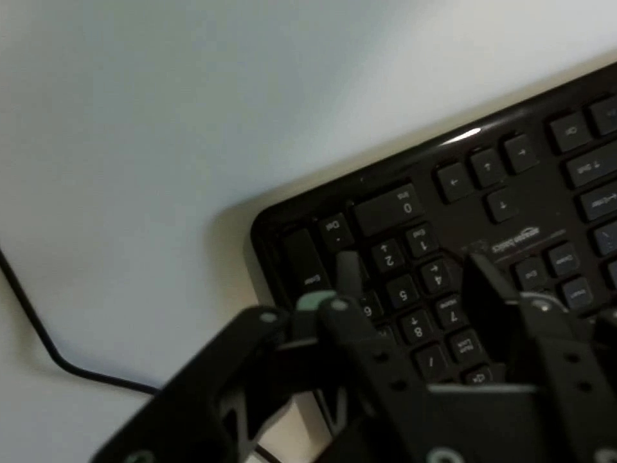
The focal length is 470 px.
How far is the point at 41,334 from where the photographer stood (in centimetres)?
23.3

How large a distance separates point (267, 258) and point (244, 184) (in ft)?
0.134

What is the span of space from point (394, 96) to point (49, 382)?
0.227m

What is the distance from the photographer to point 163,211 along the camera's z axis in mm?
237

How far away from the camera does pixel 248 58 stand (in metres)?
0.236

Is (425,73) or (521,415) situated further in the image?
(425,73)

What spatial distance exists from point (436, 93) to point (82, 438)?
0.832 feet

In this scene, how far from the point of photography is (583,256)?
241 millimetres

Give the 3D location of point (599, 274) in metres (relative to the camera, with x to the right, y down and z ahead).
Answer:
(0.152, 0.022, 0.242)

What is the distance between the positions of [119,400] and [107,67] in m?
0.165

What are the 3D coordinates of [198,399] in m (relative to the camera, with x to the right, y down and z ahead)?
(-0.021, 0.032, 0.091)

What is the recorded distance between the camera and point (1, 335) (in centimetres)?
23.4

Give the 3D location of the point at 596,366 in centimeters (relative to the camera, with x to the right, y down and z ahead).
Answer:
(5.7, 2.7, 9.2)

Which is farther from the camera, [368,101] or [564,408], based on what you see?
[368,101]

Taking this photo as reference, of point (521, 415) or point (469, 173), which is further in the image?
point (469, 173)

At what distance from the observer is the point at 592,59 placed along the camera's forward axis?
9.97 inches

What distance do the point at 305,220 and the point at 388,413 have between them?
156mm

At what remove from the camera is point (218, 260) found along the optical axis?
0.793 feet

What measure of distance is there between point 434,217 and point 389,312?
5.3 centimetres

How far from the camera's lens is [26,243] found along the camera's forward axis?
0.761 feet

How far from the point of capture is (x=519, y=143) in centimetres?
23.6
